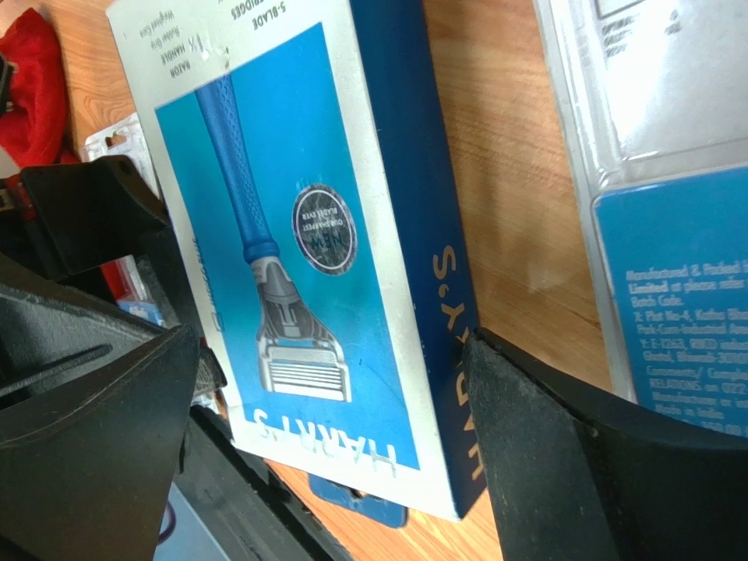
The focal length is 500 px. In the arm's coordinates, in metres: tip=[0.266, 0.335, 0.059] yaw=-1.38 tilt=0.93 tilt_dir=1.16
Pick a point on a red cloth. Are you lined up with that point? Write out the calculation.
Red cloth: at (28, 133)
Spot straight below the gripper: (330, 334)
Error right in the picture ≈ -0.364 m
Error up in the picture ≈ 0.026 m
Picture right, in the arm's axes = (cos(yaw), sin(yaw)) = (cos(-1.38), sin(-1.38)) = (0.190, -0.982)
Picture up, in the arm's axes = (-sin(yaw), cos(yaw)) = (0.982, 0.190)
Move = error right × picture right + error up × picture up = -0.364 × (0.190, -0.982) + 0.026 × (0.982, 0.190) = (-0.044, 0.362) m
Target = tip + move = (0.266, 0.335) + (-0.044, 0.362) = (0.222, 0.697) m
Length of the move = √((-0.044)² + 0.362²) = 0.365 m
Lined up (within 0.02 m)? 0.365 ≥ 0.02, so no
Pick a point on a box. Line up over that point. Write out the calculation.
Box: at (284, 84)
Spot straight below the gripper: (330, 334)
Error right in the picture ≈ -0.016 m
Error up in the picture ≈ 0.069 m
Picture right, in the arm's axes = (cos(yaw), sin(yaw)) = (cos(-1.38), sin(-1.38)) = (0.190, -0.982)
Picture up, in the arm's axes = (-sin(yaw), cos(yaw)) = (0.982, 0.190)
Move = error right × picture right + error up × picture up = -0.016 × (0.190, -0.982) + 0.069 × (0.982, 0.190) = (0.065, 0.029) m
Target = tip + move = (0.266, 0.335) + (0.065, 0.029) = (0.331, 0.364) m
Length of the move = √(0.065² + 0.029²) = 0.071 m
Lined up to begin with (within 0.02 m)? 0.071 ≥ 0.02, so no
